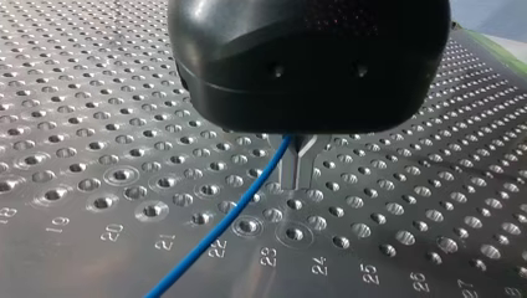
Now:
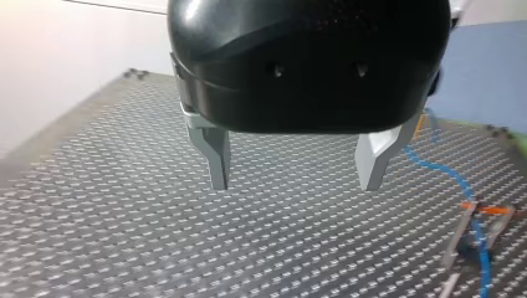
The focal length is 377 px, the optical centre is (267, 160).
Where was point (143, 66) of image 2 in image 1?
out of view
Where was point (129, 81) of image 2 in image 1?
out of view
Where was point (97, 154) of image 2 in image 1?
out of view
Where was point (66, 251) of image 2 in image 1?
out of view
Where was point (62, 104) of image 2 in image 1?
out of view
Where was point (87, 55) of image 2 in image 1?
out of view
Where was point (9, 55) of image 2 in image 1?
out of view
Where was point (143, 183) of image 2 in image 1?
out of view
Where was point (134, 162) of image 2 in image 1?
out of view
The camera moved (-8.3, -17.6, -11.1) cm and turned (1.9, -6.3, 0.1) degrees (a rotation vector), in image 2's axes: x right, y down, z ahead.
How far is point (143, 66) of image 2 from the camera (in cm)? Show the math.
In image 1: out of view, so can't triangulate
Estimated depth: about 138.2 cm
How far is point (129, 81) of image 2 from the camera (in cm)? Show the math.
In image 1: out of view, so can't triangulate
Estimated depth: about 79.4 cm
